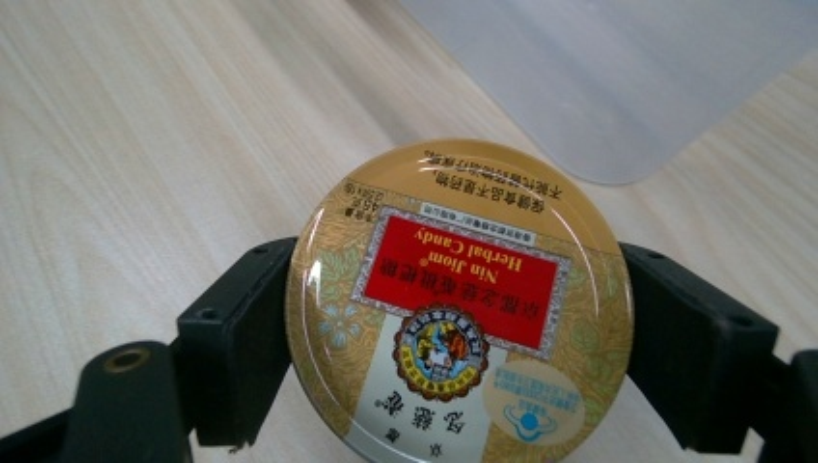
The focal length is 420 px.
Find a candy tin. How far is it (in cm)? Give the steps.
Pixel: (462, 313)
Endpoints: (288, 300), (629, 300)
Size in the image = 629 - 288 = 341 px
Real size ≈ 6.5 cm
Depth = focal length * real size / size in the image = 420 * 6.5 / 341 = 8.0 cm
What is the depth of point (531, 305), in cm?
7.8
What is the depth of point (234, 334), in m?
0.064
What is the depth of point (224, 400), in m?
0.066
